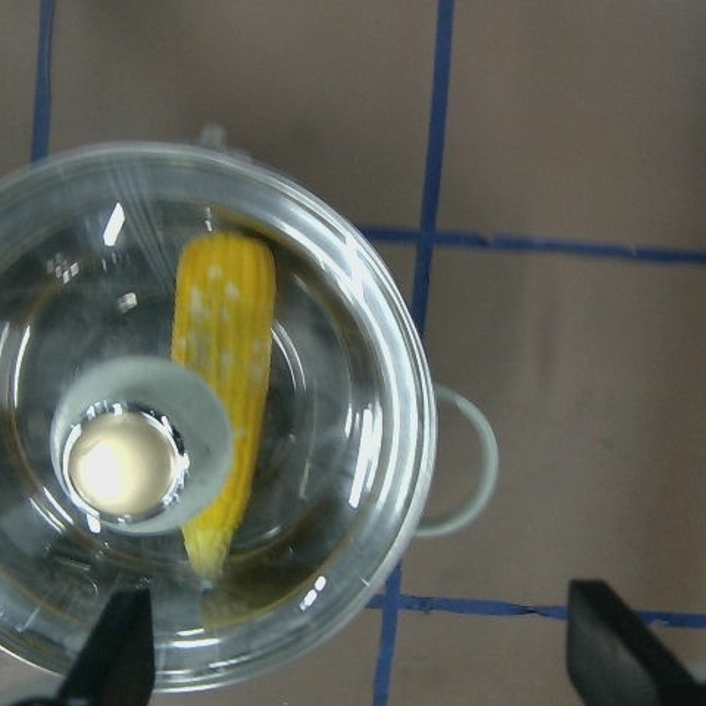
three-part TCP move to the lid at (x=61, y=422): Left by 10.6 centimetres, then up by 2.3 centimetres, then forward by 10.3 centimetres.
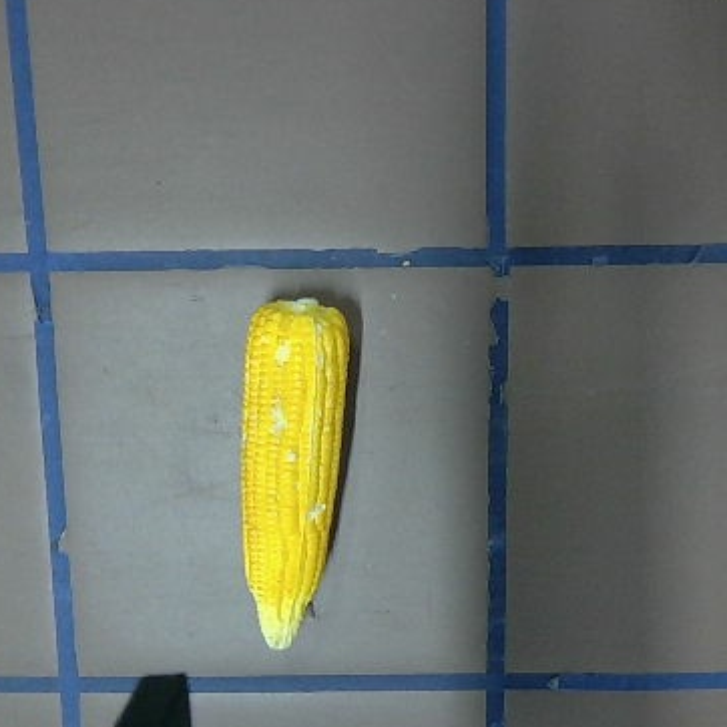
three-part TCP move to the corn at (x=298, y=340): Left by 6.0 centimetres, then up by 3.5 centimetres, then forward by 30.2 centimetres.
